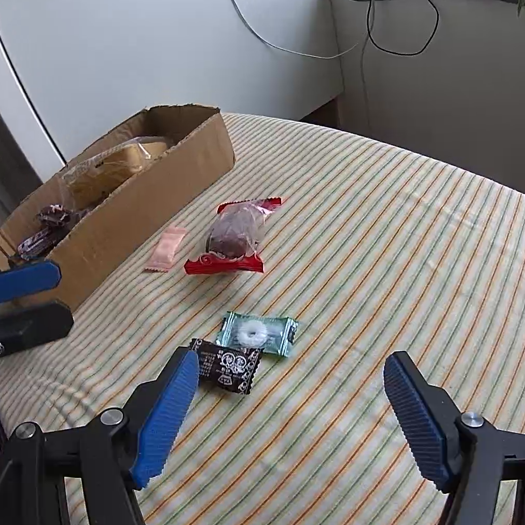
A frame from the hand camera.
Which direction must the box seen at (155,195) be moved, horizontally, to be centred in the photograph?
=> right
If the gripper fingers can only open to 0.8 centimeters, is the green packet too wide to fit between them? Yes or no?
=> yes
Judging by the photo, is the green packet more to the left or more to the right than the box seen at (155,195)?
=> right
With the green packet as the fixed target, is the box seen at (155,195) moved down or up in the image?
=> down
